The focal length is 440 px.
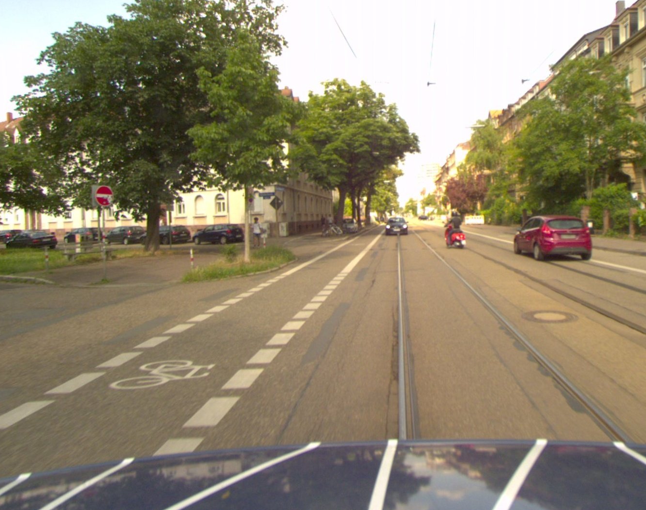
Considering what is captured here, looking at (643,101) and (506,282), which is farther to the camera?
(643,101)

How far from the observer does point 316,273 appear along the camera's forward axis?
45.1 ft

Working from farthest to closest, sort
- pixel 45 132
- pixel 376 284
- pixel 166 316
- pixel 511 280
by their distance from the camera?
1. pixel 45 132
2. pixel 376 284
3. pixel 511 280
4. pixel 166 316

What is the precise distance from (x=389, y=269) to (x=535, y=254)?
5900 mm

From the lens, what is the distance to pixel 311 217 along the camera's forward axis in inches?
1795

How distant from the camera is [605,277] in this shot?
9412mm

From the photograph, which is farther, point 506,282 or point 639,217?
point 639,217

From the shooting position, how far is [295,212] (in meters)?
38.9

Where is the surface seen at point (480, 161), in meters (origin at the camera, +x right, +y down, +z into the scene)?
(20.13, -11.64, 52.02)

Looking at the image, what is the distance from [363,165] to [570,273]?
76.3 feet

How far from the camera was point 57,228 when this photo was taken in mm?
52245

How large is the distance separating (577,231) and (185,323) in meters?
10.1

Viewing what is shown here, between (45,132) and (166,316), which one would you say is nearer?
(166,316)

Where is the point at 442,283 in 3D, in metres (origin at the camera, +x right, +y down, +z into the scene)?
(2.81, 0.65, 9.82)

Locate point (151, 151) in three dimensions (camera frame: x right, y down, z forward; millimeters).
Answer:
(-7527, -4804, 21283)

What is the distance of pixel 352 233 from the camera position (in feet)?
126

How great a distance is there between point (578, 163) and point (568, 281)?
17914 mm

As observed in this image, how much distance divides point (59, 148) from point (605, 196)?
87.7 feet

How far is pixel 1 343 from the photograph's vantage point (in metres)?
7.80

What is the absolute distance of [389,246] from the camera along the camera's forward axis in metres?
23.4

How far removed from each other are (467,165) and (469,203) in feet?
52.1

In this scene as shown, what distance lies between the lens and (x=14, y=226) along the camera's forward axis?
5814 centimetres

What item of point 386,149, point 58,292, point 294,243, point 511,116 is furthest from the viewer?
point 511,116
